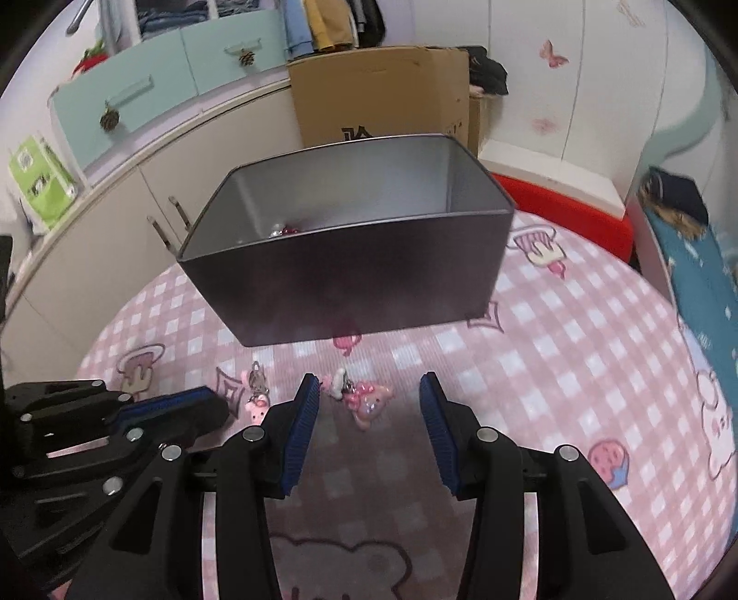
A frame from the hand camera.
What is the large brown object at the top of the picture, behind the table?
It is a cardboard box.
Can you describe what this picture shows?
A black gripper reaches over a table with a pink and white checked cover, where small pink charms lie in front of an open dark grey box, with cabinets and a cardboard box behind.
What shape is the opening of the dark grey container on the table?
It is rectangular.
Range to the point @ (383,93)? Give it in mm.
550 mm
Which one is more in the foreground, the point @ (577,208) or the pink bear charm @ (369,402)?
the pink bear charm
